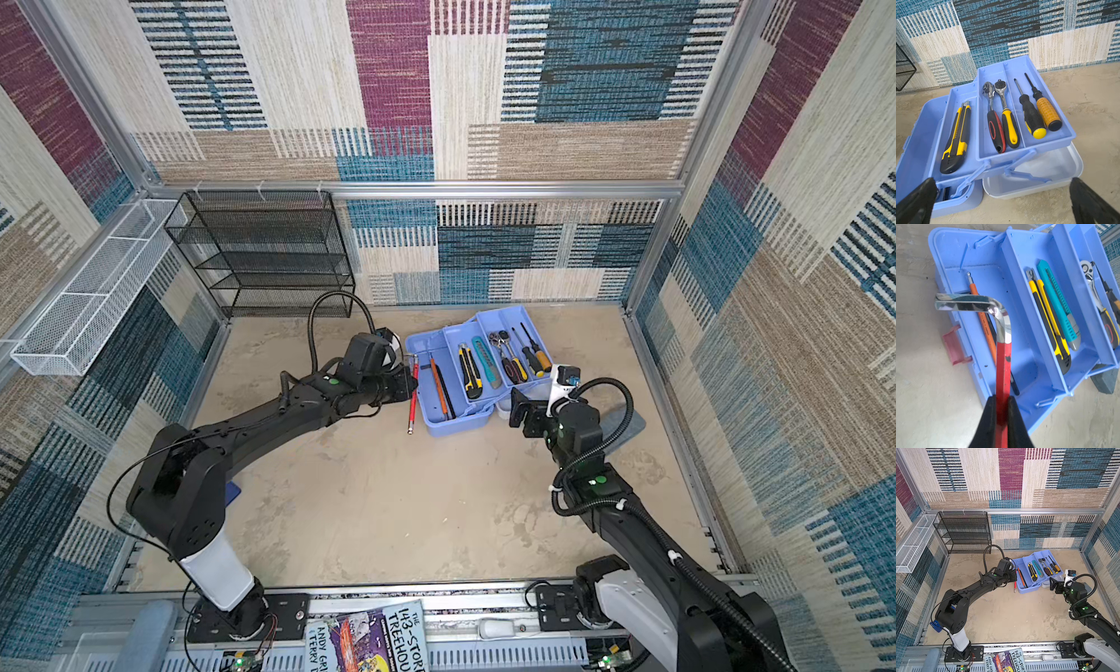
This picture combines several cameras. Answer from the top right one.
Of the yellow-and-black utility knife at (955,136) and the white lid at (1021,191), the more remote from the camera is the yellow-and-black utility knife.
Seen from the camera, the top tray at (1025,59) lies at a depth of 33.0 cm.
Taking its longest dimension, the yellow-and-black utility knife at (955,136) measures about 13.6 cm.
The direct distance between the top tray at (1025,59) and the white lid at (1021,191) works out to 26.0 cm.
